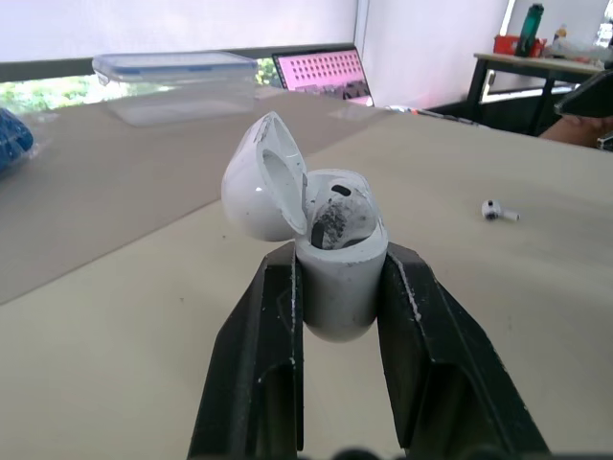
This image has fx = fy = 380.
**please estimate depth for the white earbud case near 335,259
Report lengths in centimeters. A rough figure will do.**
Around 7 cm

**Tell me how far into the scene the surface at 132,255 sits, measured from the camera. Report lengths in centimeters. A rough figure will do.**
Around 24 cm

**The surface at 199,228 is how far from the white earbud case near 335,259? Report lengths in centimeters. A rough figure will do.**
Around 21 cm

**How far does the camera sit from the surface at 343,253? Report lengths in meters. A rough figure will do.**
Around 0.08 m

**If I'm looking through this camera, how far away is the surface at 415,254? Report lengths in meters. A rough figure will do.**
Around 0.08 m

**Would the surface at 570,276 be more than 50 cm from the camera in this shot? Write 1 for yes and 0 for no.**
0

